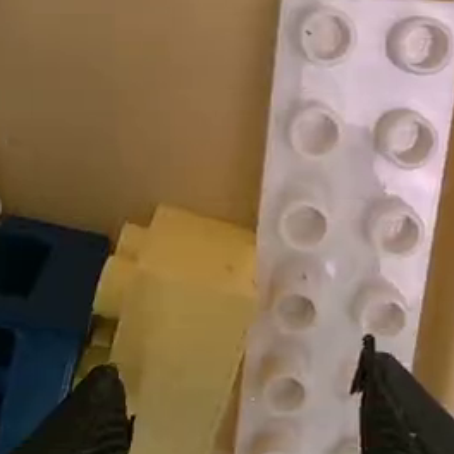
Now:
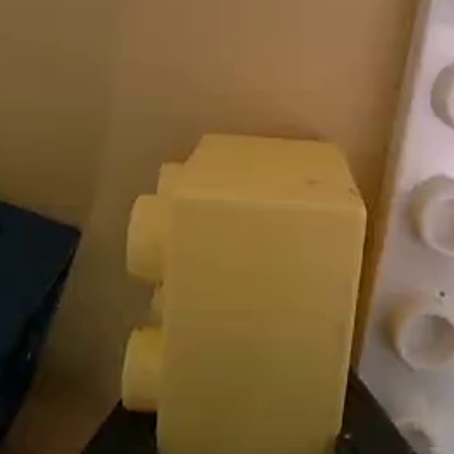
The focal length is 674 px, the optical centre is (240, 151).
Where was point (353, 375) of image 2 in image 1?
on the gripper
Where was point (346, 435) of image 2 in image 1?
on the gripper
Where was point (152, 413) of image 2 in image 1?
on the gripper
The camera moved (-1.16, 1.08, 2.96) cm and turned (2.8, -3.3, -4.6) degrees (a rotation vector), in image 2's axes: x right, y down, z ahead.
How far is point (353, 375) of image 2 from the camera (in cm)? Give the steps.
Match in image 1: it moves with the camera, so can't triangulate
Depth ≈ 8.5 cm
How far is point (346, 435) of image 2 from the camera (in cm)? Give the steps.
Match in image 1: it moves with the camera, so can't triangulate
Depth ≈ 7.1 cm
